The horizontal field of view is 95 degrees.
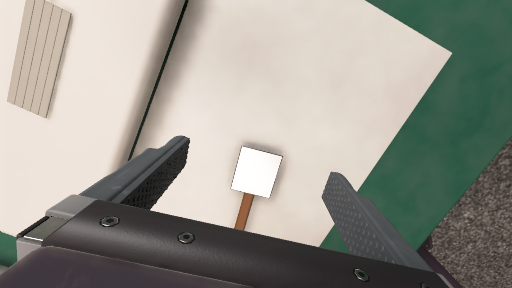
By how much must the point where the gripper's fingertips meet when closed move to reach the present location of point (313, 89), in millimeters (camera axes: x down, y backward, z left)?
(-82, -86, -64)

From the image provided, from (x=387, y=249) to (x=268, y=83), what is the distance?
0.206 metres

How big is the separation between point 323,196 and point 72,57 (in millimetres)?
269

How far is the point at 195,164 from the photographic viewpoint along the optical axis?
0.297m

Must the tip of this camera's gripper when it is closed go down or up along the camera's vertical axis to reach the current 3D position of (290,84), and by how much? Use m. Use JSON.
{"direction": "up", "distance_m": 0.087}

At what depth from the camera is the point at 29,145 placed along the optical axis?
0.257m

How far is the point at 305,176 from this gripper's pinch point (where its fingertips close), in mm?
134

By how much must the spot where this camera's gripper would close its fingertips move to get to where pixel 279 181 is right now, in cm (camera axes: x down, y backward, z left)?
(2.9, -11.9, -2.9)

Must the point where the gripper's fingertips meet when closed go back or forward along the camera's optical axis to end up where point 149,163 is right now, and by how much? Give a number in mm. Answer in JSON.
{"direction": "back", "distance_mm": 63}

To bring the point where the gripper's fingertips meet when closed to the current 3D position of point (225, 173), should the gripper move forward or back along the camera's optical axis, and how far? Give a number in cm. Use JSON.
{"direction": "forward", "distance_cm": 11.6}

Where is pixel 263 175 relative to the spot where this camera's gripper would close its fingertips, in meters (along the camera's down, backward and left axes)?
(0.019, -0.105, -0.008)

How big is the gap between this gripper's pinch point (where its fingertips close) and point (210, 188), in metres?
0.142

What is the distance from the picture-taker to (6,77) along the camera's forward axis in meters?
0.236

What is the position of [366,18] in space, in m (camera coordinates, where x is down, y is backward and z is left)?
(-0.133, -0.249, -0.117)

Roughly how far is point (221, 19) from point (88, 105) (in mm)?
165

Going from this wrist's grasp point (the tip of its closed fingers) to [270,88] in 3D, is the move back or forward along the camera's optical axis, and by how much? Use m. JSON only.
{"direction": "forward", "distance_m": 0.085}

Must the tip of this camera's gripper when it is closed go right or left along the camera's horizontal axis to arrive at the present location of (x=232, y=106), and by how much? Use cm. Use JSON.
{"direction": "left", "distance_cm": 2.9}

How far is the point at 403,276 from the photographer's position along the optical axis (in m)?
0.071

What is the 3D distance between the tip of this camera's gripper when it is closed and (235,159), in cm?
11.4

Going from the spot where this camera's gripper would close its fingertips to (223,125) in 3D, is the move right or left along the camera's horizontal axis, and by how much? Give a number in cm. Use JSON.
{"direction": "left", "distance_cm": 4.1}
